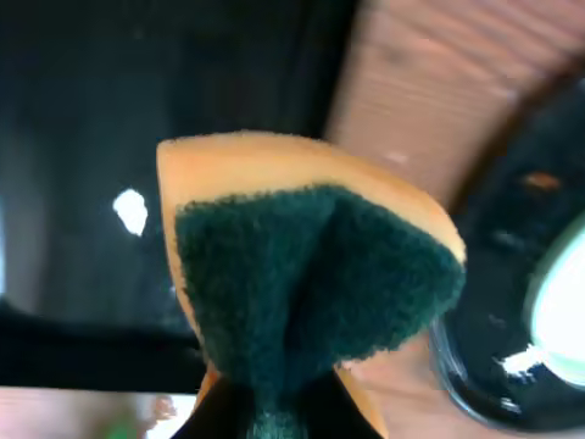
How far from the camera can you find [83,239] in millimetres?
240

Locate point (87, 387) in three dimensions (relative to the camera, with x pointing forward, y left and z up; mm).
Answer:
(258, 138, -113)

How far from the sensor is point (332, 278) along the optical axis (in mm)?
72

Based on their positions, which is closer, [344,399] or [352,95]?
[344,399]

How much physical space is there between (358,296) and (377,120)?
20.2cm

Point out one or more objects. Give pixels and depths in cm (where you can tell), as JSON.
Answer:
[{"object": "sponge", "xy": [310, 261]}, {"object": "glossy rectangular tray", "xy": [128, 146], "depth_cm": 22.3}]

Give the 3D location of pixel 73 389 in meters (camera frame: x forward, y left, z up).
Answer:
(0.254, 0.145, -0.113)

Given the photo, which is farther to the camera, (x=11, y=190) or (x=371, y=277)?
(x=11, y=190)

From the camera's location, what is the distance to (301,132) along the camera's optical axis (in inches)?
9.47

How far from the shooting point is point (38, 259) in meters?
0.239

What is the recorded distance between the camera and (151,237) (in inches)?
9.77

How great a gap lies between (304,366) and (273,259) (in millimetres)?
24

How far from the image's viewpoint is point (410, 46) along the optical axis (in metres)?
0.241

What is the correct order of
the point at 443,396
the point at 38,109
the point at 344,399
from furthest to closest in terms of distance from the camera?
the point at 443,396 → the point at 38,109 → the point at 344,399

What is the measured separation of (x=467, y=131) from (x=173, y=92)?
0.626 ft

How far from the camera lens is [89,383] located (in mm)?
260

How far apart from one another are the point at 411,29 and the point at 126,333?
10.70 inches

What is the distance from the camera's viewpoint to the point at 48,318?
0.256 m
